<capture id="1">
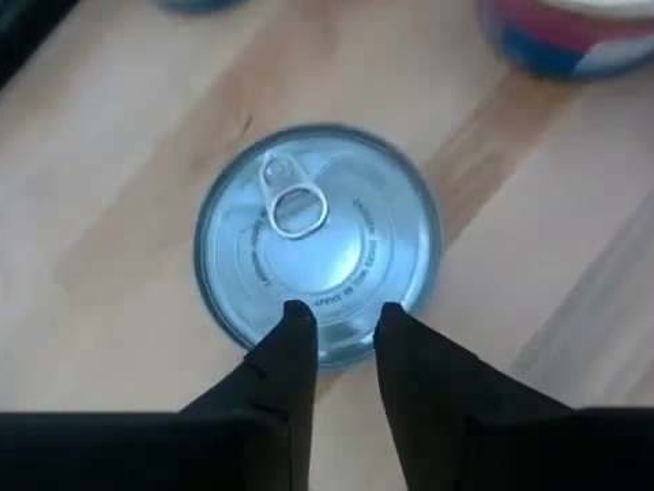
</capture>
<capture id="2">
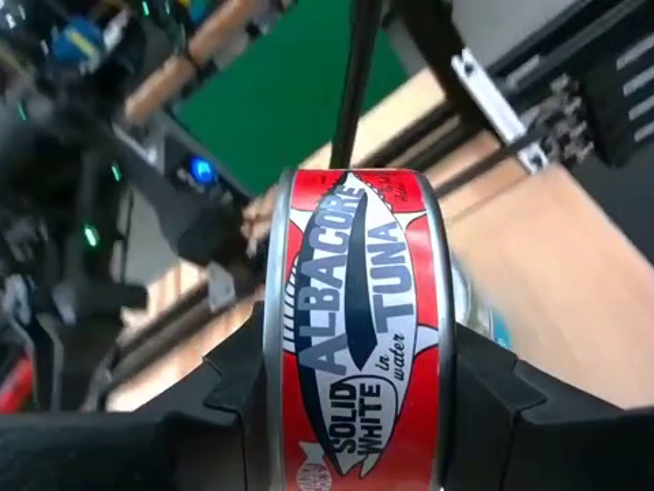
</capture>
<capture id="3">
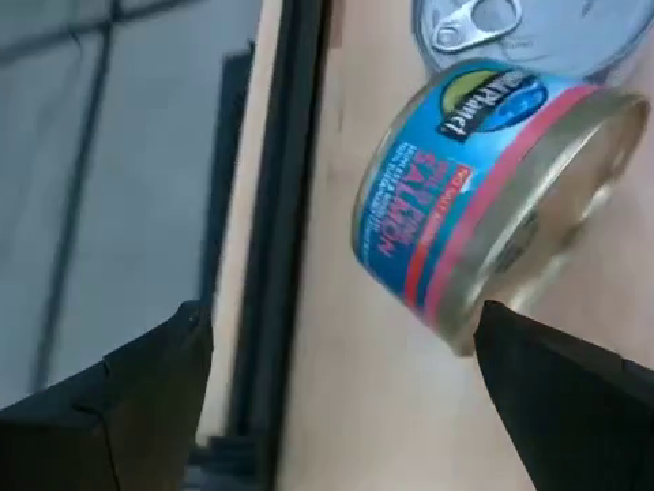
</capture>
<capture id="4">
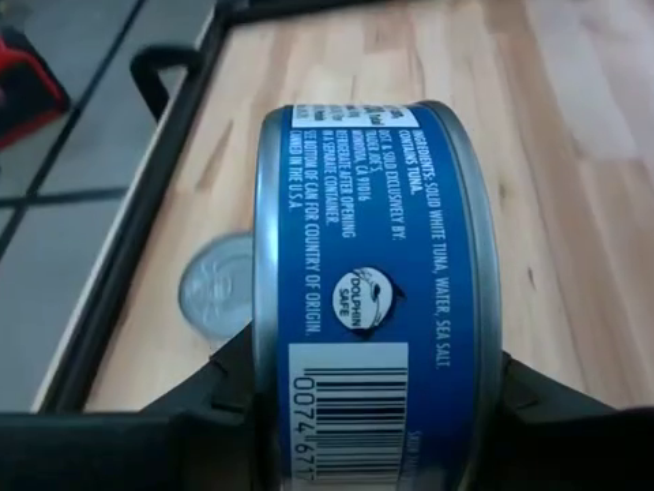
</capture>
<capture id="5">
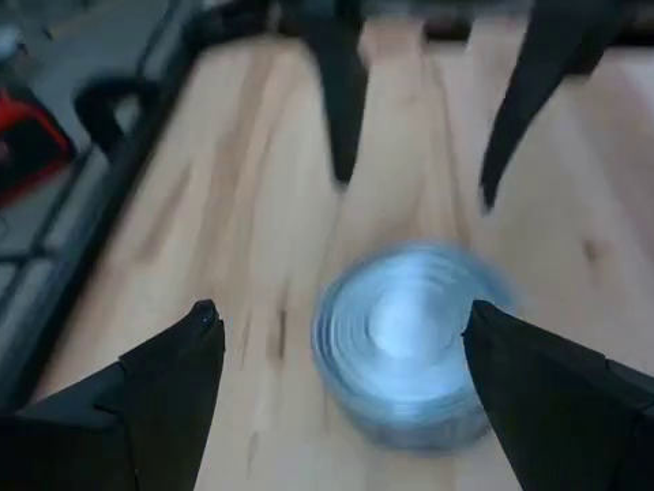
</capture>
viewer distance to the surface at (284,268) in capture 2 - 3.2 inches
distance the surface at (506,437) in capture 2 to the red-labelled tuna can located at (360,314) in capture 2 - 1.1 inches
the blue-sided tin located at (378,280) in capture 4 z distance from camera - 2.7 inches
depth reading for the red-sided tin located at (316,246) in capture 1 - 5.9 inches
